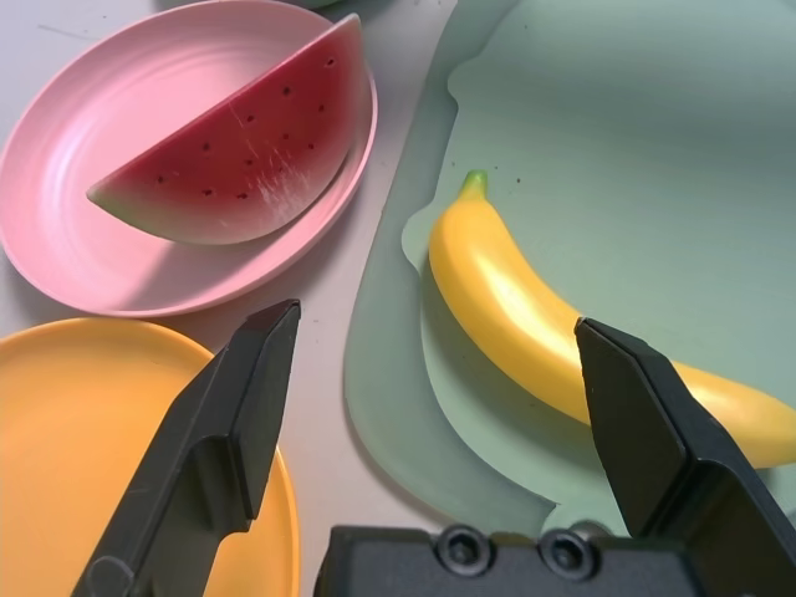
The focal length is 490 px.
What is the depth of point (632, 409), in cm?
9.6
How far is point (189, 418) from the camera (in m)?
0.080
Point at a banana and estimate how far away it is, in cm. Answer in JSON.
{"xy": [504, 305], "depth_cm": 18.3}
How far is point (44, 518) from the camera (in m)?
0.203
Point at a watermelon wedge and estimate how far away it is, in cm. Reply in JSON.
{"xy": [225, 180], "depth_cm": 20.3}
